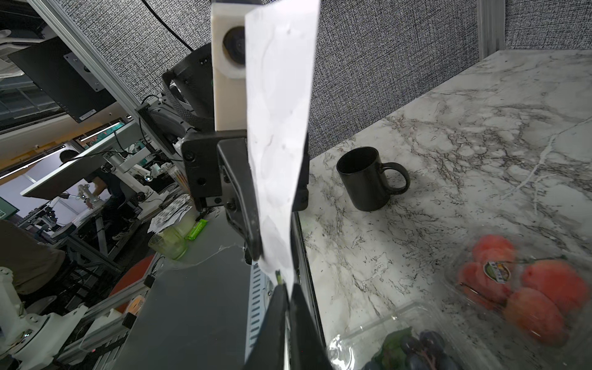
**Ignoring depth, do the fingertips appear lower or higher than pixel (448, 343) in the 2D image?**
Higher.

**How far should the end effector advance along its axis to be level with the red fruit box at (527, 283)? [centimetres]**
8.8 cm.

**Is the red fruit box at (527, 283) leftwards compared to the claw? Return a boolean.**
False

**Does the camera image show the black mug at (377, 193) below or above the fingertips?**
Above.

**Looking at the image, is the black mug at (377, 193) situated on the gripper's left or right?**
Right.

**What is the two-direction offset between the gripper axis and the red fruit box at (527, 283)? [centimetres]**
24.9 cm right, 10.0 cm down.

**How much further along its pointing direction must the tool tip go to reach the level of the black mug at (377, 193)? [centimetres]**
29.8 cm.

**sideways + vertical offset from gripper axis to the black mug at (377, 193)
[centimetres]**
17.5 cm right, 12.0 cm down.

